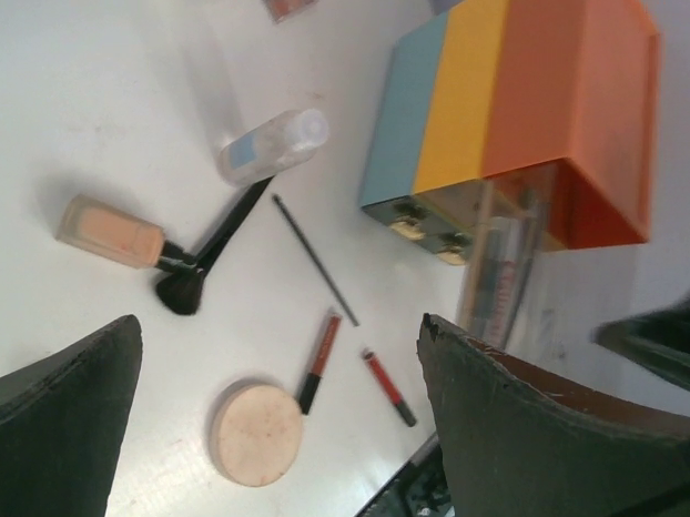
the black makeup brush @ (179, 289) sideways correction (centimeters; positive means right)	-8.2
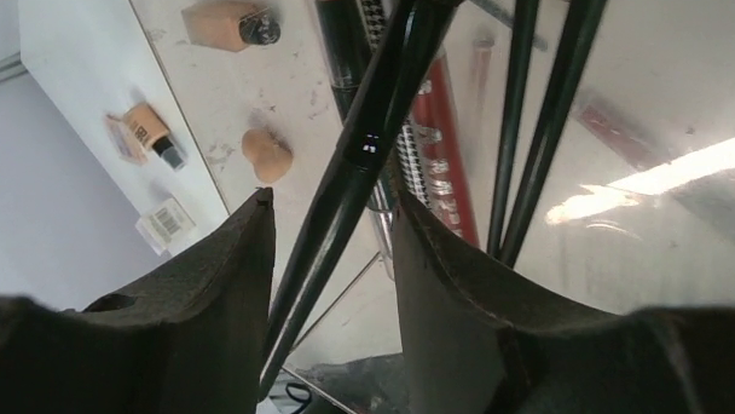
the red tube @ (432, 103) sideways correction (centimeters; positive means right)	2.7
